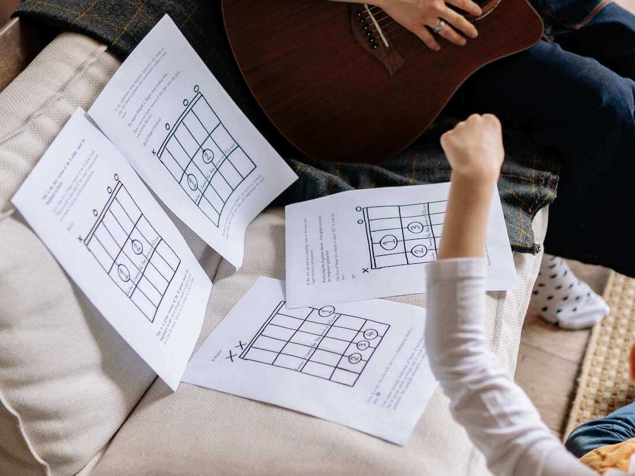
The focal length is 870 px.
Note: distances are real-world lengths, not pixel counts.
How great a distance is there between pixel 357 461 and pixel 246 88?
0.70 m

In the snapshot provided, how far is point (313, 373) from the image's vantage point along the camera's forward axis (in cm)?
107

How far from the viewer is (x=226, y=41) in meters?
1.40

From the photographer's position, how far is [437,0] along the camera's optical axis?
4.28 feet

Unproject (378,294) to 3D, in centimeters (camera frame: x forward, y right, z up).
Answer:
(117, 8, -8)

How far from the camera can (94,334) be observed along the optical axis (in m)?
1.04

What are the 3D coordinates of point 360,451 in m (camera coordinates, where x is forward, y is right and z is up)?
(0.96, 0.05, -0.24)

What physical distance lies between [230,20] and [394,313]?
54 centimetres

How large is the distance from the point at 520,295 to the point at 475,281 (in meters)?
0.42

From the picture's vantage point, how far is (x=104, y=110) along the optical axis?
1.15 metres

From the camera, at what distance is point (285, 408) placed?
1.03m

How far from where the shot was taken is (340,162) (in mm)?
1449

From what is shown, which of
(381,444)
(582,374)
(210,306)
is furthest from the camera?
(582,374)

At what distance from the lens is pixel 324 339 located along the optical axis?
111cm

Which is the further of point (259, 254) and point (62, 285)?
point (259, 254)

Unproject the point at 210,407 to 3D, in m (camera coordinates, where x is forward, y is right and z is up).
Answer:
(1.05, -0.13, -0.20)

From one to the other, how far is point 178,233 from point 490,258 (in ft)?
1.41

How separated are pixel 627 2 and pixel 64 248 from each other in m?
2.10

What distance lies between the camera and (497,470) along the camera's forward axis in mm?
792

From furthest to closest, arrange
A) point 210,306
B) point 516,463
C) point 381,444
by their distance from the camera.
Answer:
1. point 210,306
2. point 381,444
3. point 516,463

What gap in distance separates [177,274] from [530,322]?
2.64 feet

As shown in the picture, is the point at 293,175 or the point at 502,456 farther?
the point at 293,175

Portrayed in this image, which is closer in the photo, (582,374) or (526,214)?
(526,214)
